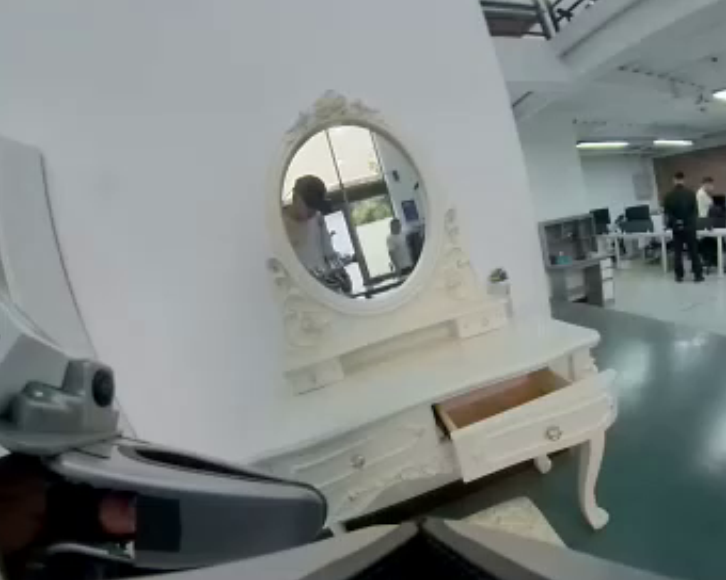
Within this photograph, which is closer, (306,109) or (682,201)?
(306,109)

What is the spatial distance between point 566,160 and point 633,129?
177.1 cm

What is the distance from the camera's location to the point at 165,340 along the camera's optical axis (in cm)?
103.1

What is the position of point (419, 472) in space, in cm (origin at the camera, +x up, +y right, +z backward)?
(-44.8, 12.8, -70.0)

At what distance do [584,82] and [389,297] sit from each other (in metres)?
3.502

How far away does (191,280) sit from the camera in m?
1.027

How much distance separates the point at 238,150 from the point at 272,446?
87.5cm

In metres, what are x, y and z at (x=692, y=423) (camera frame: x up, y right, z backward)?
(-0.574, 1.579, -0.956)

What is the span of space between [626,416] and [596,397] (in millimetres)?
1199

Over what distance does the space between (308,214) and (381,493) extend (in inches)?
33.49

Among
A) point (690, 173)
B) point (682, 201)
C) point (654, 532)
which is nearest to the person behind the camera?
point (654, 532)

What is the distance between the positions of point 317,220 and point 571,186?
15.095ft

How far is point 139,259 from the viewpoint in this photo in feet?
3.333

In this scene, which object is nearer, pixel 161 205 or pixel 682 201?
pixel 161 205

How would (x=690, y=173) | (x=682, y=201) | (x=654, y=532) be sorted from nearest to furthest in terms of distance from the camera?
(x=654, y=532)
(x=682, y=201)
(x=690, y=173)

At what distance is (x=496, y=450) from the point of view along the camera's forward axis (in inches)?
21.38

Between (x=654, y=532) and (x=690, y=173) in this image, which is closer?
(x=654, y=532)

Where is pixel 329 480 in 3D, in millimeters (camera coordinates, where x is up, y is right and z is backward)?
(-430, -91, -661)

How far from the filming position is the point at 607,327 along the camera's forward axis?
2.501 m

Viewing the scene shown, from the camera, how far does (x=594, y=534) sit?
0.700m

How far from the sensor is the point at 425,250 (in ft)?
3.467

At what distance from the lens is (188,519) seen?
0.295 feet

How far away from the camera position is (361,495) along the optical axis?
26.51 inches
